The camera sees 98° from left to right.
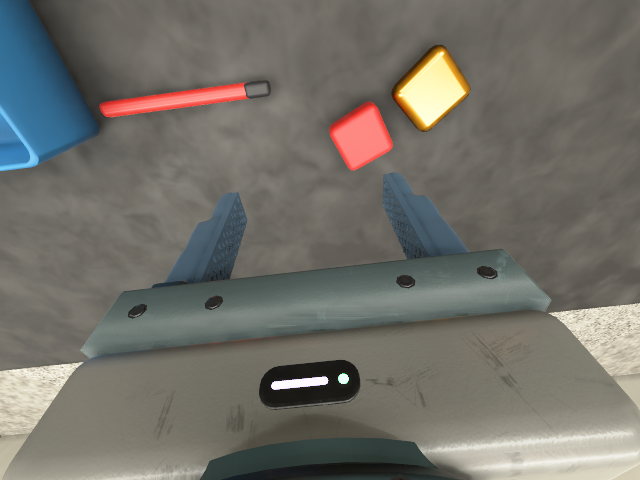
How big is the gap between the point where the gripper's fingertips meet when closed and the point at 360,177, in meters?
0.14

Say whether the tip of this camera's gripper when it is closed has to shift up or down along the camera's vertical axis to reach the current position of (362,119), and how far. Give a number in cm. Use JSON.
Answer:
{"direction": "up", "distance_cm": 7.6}

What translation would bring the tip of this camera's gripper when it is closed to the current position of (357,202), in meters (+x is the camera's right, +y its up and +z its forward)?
(0.045, 0.016, 0.140)

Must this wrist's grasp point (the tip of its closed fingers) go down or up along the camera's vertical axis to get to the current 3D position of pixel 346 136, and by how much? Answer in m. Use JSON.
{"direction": "up", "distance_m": 0.064}

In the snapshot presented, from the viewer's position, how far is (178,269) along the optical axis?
0.11m

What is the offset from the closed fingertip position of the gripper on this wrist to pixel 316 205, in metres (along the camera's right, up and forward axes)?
(0.001, 0.013, 0.140)

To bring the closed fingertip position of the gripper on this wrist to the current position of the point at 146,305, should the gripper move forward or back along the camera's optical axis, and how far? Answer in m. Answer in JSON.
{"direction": "back", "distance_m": 0.087}

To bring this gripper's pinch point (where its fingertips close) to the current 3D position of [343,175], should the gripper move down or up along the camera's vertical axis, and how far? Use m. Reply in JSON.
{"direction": "up", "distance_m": 0.041}

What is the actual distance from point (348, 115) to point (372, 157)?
0.136ft

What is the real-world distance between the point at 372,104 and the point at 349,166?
0.178 feet

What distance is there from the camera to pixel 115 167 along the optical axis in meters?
0.27

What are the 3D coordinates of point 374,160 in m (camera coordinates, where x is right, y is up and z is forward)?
(0.054, 0.079, 0.275)

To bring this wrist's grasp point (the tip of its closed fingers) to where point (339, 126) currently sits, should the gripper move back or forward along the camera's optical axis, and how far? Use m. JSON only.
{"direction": "forward", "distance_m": 0.073}

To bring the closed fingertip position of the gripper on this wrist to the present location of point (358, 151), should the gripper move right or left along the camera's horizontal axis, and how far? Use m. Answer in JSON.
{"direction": "right", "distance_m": 0.039}

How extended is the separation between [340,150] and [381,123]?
41 mm

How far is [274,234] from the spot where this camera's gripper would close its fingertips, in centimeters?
16.8

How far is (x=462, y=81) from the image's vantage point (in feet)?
0.72

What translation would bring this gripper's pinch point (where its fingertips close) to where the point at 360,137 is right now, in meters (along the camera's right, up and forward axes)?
(0.039, 0.064, 0.077)

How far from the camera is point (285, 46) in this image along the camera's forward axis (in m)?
0.22

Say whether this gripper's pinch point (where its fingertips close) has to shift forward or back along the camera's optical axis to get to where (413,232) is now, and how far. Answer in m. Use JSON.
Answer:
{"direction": "back", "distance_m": 0.050}
